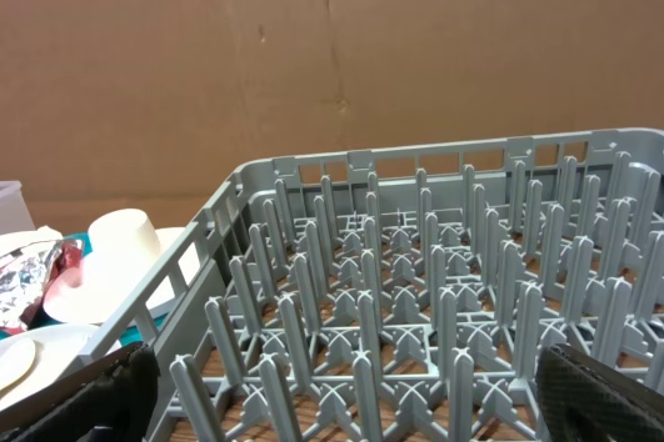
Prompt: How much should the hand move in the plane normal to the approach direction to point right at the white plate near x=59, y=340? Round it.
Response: left 27 cm / down 19 cm

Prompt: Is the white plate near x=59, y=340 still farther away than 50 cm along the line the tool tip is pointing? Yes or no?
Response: no

